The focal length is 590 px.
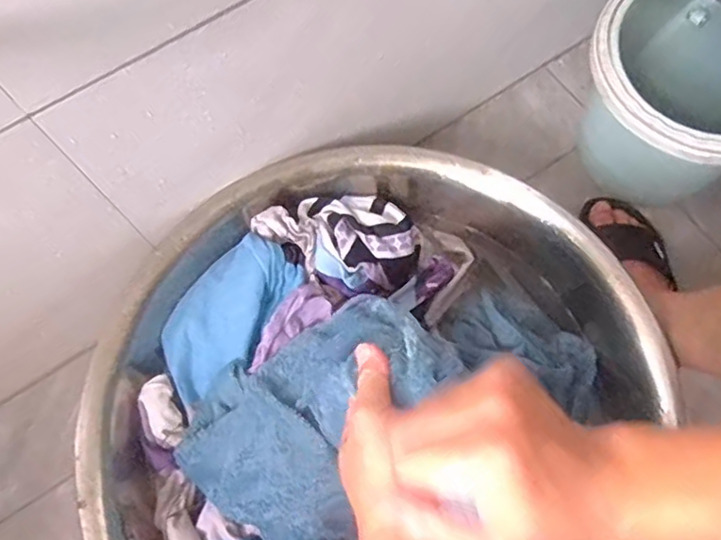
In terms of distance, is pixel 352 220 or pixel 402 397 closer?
pixel 402 397

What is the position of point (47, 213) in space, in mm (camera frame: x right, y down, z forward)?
(-376, -68, 707)

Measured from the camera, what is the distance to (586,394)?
2.095 ft

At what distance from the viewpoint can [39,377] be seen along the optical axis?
74.5 cm

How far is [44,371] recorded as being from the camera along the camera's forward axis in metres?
0.747

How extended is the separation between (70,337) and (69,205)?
170 mm

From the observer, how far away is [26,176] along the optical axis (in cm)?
68.5

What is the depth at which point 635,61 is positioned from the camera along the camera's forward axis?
95.6cm

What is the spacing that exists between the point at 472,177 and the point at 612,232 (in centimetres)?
24.9

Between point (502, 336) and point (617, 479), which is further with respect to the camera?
point (502, 336)

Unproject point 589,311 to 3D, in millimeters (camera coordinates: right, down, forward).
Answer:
(258, 46, 662)

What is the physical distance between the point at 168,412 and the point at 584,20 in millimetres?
695

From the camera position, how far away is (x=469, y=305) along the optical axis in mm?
676

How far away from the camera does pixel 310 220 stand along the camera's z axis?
0.644m

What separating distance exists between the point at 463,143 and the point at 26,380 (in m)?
0.674

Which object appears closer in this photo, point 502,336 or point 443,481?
point 443,481

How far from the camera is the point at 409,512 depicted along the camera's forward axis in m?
0.271

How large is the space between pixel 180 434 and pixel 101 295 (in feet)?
0.793

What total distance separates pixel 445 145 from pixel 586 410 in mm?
437

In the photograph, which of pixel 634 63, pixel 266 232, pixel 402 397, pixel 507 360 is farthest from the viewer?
pixel 634 63

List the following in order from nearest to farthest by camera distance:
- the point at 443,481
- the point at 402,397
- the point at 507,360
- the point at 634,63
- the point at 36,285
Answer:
the point at 443,481, the point at 507,360, the point at 402,397, the point at 36,285, the point at 634,63

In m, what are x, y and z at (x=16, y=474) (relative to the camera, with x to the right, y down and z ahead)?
(-0.416, 0.247, 0.710)

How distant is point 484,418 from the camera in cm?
26.8
